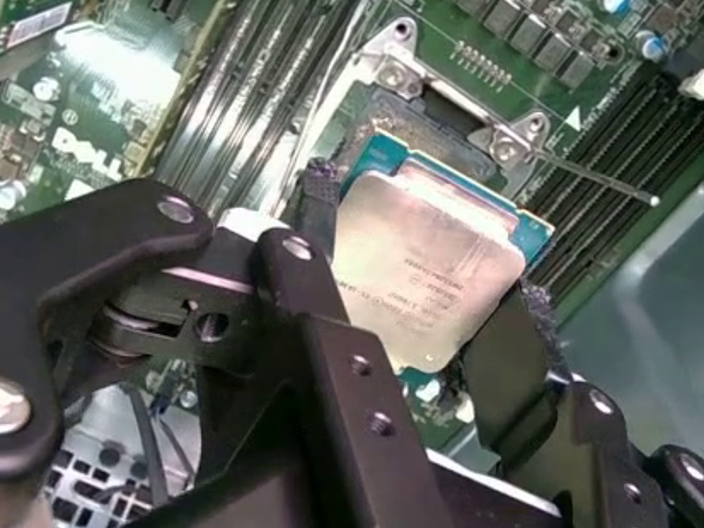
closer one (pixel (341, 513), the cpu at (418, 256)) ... pixel (341, 513)
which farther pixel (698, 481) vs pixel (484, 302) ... pixel (484, 302)
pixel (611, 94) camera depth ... 23.0 cm
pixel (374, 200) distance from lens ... 13.8 cm
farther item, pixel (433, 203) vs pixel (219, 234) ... pixel (433, 203)
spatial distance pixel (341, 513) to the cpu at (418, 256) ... 8.3 cm
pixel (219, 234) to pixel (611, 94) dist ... 16.7 cm
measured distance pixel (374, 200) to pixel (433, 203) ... 1.2 cm
